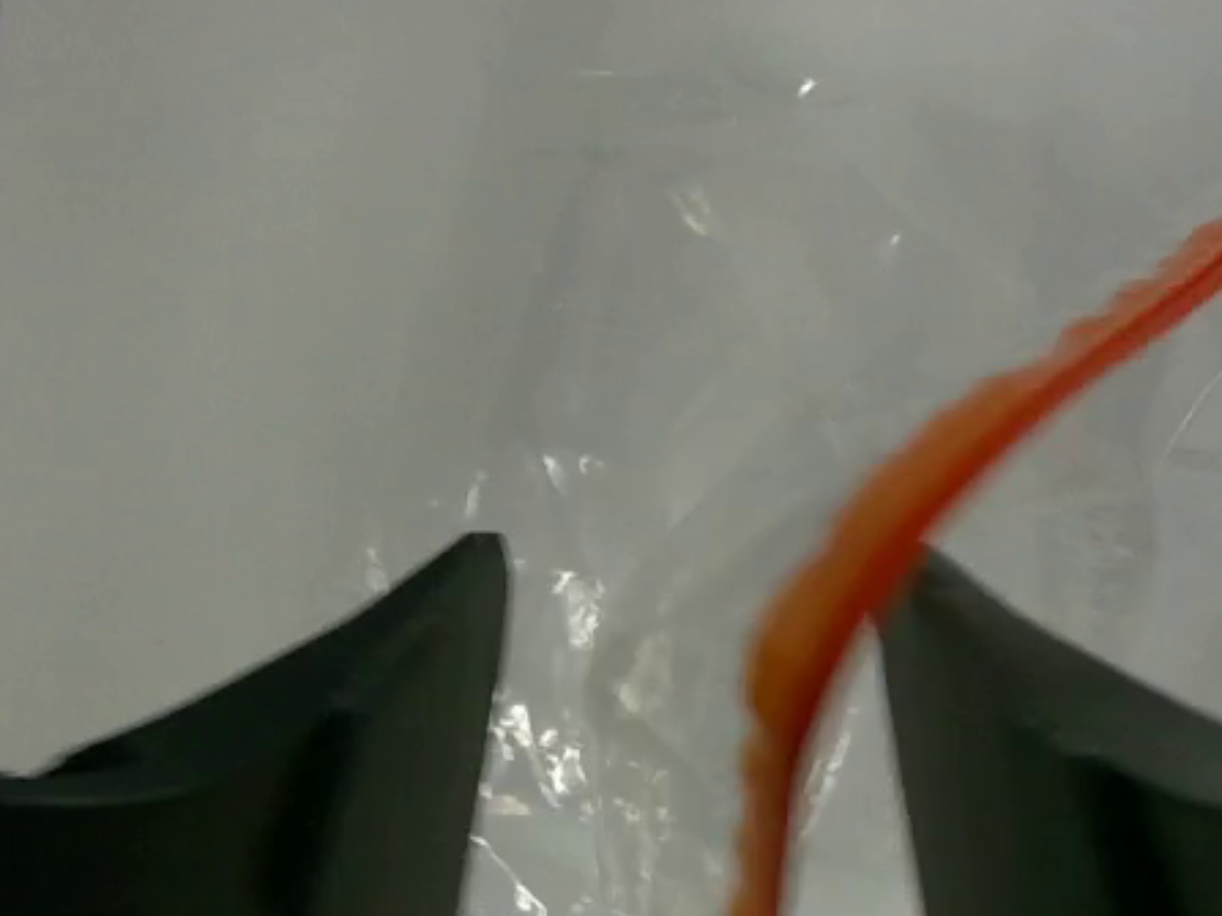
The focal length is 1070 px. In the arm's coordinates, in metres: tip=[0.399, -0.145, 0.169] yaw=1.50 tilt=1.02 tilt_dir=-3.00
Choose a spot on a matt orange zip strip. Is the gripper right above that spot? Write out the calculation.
Matt orange zip strip: at (870, 556)
Spot straight below the gripper: (869, 554)
Gap right in the image: about 0.001 m
Gap up in the image: about 0.000 m
Image right, in the arm's axes = (cos(yaw), sin(yaw)) = (cos(1.50), sin(1.50)) = (0.071, 0.997)
Image up, in the arm's axes = (-sin(yaw), cos(yaw)) = (-0.997, 0.071)
Move = gap right * image right + gap up * image up = 0.001 * (0.071, 0.997) + 0.000 * (-0.997, 0.071) = (0.000, 0.001) m
New position = tip + move = (0.399, -0.145) + (0.000, 0.001) = (0.399, -0.144) m
Distance to move = sqrt(0.000^2 + 0.001^2) = 0.001 m
Lined up (within 0.02 m)? 0.001 < 0.02, so yes
